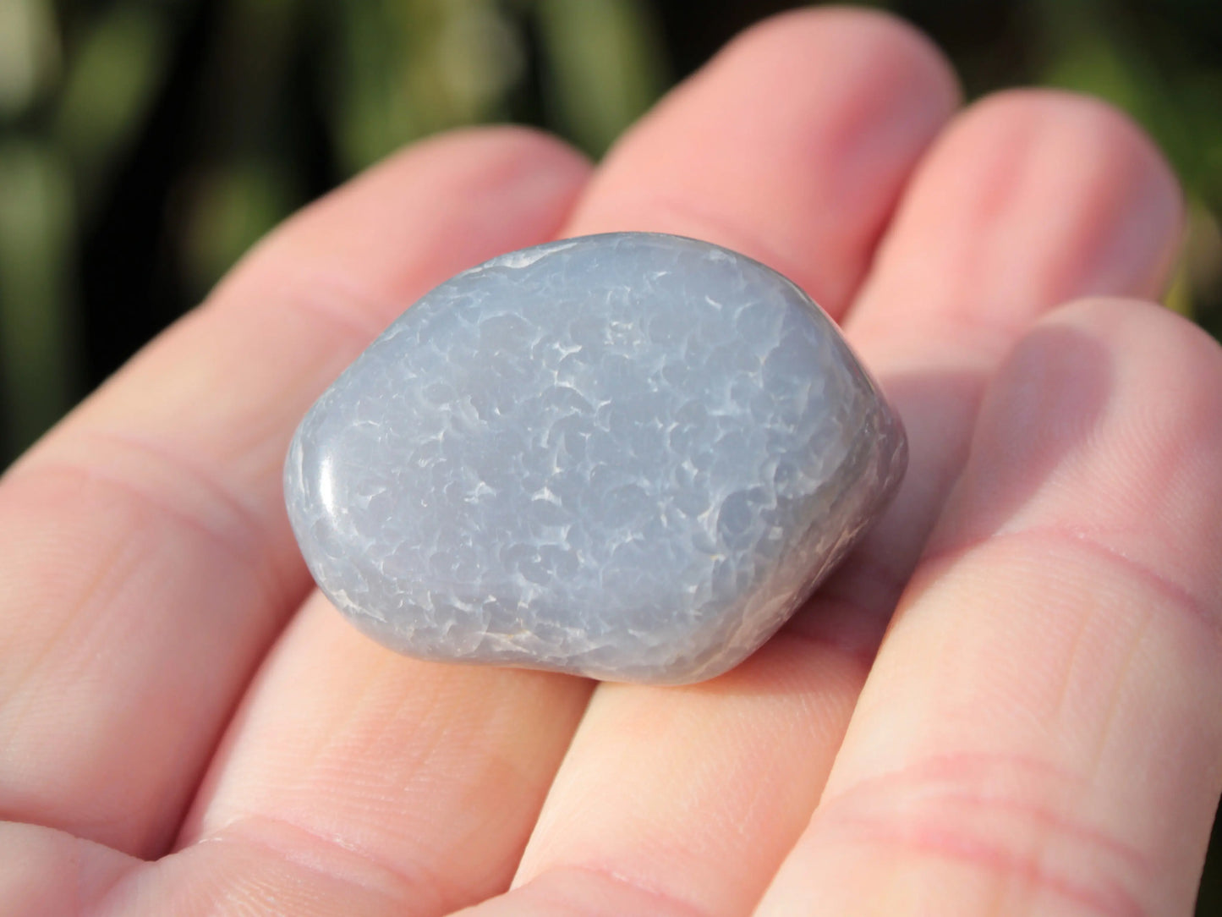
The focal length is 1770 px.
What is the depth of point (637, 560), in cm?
9.8
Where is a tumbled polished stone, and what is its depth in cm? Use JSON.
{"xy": [593, 463], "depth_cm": 9.8}
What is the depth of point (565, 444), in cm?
9.9
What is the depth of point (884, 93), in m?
0.133
